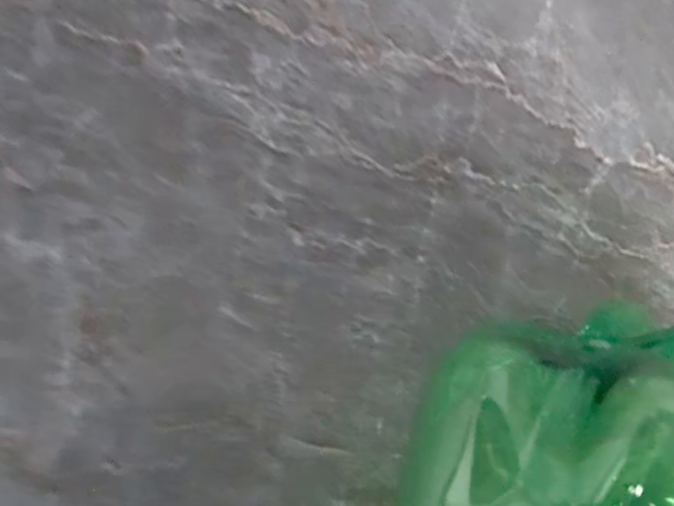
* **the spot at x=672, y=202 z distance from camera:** 134 mm
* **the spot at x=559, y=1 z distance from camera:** 135 mm
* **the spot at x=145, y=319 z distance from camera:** 118 mm
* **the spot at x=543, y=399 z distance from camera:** 84 mm
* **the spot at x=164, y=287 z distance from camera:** 119 mm
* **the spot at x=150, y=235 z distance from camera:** 120 mm
